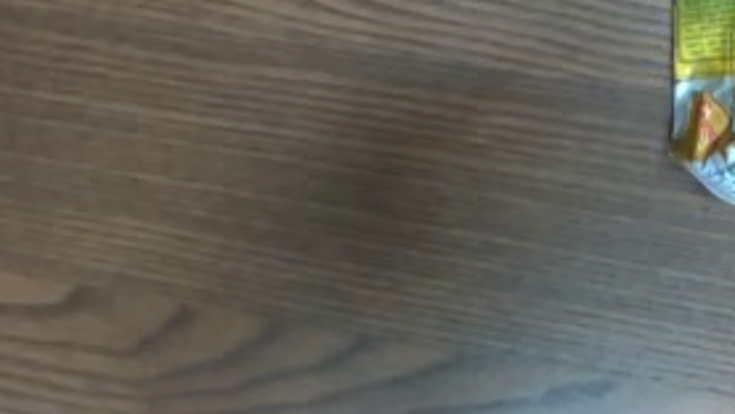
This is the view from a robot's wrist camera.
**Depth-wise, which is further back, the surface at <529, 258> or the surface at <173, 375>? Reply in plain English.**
Measured from the camera, the farther of the surface at <529, 258> and the surface at <173, 375> is the surface at <173, 375>.

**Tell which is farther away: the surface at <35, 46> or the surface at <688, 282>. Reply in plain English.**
For the surface at <35, 46> versus the surface at <688, 282>, the deeper object is the surface at <35, 46>.

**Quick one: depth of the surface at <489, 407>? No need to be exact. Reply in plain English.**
The z-distance from the camera to the surface at <489, 407> is 281 millimetres.

